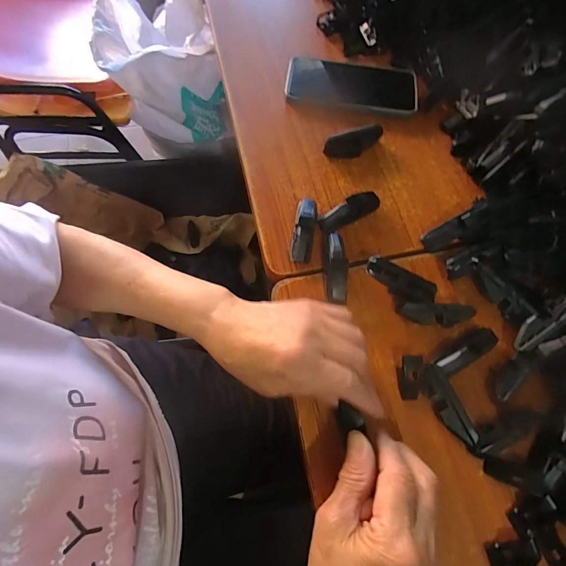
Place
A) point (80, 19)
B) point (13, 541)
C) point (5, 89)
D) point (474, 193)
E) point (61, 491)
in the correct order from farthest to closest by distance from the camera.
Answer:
point (80, 19), point (5, 89), point (474, 193), point (61, 491), point (13, 541)

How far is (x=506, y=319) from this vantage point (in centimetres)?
34.0

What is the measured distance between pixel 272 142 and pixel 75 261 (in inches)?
10.18

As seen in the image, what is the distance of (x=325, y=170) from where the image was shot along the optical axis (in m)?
0.40

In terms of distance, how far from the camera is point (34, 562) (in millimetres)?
185

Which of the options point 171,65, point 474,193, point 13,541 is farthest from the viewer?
point 171,65

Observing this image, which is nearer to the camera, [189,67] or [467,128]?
[467,128]

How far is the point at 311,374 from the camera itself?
244 mm

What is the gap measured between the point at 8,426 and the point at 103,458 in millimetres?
66

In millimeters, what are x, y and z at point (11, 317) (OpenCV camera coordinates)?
(-180, 23, 225)

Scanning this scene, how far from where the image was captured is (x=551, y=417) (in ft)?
0.98

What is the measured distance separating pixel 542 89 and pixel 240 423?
53.4 centimetres

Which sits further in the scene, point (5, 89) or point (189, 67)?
point (5, 89)

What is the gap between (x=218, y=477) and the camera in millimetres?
427

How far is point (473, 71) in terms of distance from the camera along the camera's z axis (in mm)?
439

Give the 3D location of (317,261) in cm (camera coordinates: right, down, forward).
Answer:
(3.6, -2.3, 35.1)

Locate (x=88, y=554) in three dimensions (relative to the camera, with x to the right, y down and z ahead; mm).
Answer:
(-121, 169, 211)

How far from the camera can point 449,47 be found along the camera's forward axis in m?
0.51

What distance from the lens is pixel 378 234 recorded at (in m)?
0.37

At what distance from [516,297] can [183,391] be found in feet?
1.26

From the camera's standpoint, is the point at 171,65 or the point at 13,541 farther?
the point at 171,65

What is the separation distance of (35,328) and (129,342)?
17.8 centimetres

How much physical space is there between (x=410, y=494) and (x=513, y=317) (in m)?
0.21
